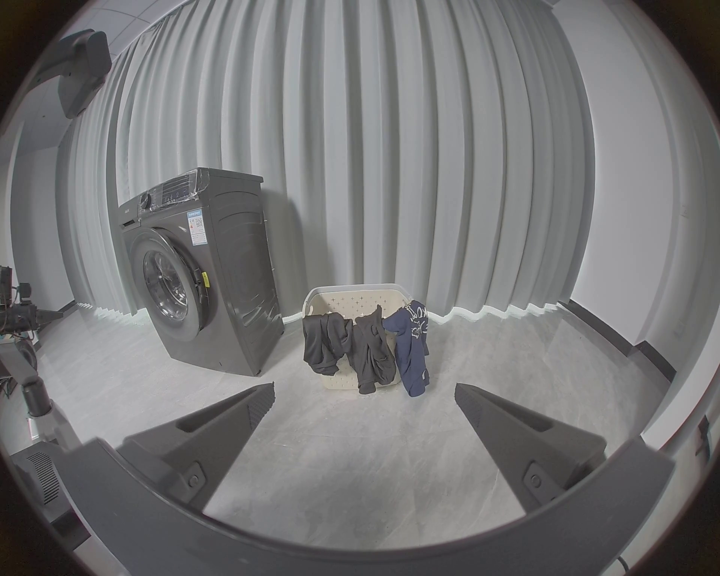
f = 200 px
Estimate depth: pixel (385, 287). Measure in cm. It's roughly 81.2 cm from the lens.
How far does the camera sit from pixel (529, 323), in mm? Approximately 1047 mm.
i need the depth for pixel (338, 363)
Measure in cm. The camera is 64.9 cm from pixel (338, 363).
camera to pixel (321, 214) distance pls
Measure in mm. Around 993 mm.
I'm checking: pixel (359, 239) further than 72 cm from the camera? Yes
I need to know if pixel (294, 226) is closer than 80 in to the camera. Yes
